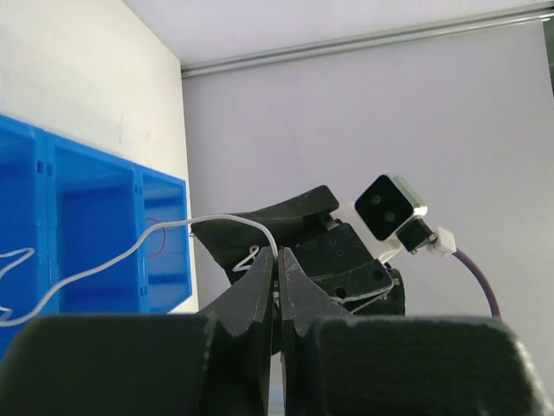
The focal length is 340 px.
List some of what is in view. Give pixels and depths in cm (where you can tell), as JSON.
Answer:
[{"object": "white cable", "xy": [186, 222]}, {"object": "blue bin", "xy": [91, 199], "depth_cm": 45.7}]

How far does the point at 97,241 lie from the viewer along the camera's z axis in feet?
1.49

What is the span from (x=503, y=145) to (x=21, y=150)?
94.5 centimetres

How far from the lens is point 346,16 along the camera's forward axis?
0.79 metres

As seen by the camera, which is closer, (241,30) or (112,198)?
(112,198)

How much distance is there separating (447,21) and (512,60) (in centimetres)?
18.5

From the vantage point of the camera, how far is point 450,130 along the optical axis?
2.779ft

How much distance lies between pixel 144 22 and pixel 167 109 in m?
0.19

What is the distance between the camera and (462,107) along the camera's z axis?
0.84 meters

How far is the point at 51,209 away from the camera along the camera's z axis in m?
0.31

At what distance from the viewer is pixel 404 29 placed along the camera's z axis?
0.84 m

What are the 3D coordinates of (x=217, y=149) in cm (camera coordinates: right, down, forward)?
(-17.2, -17.8, 95.1)

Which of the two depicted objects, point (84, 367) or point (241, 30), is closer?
point (84, 367)

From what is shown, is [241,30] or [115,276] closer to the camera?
[115,276]

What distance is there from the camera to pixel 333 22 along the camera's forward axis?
801mm

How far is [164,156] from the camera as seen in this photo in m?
0.78

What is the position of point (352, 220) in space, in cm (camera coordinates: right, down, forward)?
(5.8, 0.6, 27.0)

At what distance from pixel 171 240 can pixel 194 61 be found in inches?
22.74
